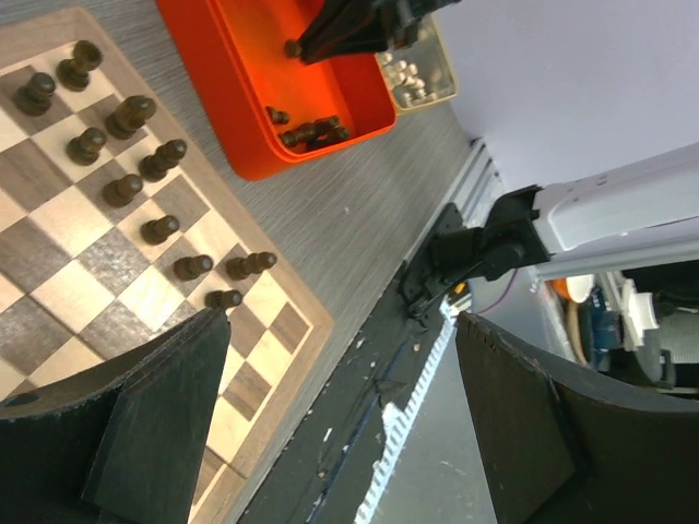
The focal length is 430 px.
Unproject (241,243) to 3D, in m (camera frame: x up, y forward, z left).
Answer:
(0.015, 0.316, 0.080)

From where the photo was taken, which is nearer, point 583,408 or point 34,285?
point 583,408

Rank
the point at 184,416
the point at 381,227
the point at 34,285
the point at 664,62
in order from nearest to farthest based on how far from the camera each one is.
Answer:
the point at 184,416 → the point at 34,285 → the point at 381,227 → the point at 664,62

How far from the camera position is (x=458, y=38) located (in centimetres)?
66.2

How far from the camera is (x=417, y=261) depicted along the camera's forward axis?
0.523 metres

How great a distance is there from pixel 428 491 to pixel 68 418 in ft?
1.587

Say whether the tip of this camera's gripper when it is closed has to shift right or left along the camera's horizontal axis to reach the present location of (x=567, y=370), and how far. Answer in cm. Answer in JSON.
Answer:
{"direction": "right", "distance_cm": 4.9}

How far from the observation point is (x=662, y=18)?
550 millimetres

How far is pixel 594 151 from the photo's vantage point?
0.697 meters

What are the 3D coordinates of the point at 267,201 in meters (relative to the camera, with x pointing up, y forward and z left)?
(0.055, 0.372, 0.072)

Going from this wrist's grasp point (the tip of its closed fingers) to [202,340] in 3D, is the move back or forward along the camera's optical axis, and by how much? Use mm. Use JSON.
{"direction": "back", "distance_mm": 29}

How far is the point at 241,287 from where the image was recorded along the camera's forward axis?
1.013 feet

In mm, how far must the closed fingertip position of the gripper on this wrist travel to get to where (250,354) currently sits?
175

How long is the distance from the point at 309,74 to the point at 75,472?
1.438 ft

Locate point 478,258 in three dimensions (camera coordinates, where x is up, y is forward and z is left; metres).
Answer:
(0.007, 0.488, -0.146)

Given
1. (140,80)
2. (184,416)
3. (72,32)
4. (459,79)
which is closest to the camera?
(184,416)

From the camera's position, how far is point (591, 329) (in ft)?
3.056

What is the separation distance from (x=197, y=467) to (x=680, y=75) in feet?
2.462

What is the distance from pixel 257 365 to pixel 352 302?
5.74 inches

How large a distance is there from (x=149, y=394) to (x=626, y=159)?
79.8 cm

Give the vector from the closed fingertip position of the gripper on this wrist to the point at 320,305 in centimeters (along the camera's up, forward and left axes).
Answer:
(-1.6, 21.5, 2.2)

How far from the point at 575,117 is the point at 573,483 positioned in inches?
28.77

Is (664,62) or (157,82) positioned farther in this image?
(664,62)

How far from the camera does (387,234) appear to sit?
19.48 inches

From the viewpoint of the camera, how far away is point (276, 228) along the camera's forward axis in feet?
1.230

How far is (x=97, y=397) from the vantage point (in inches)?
2.81

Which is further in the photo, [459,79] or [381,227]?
[459,79]
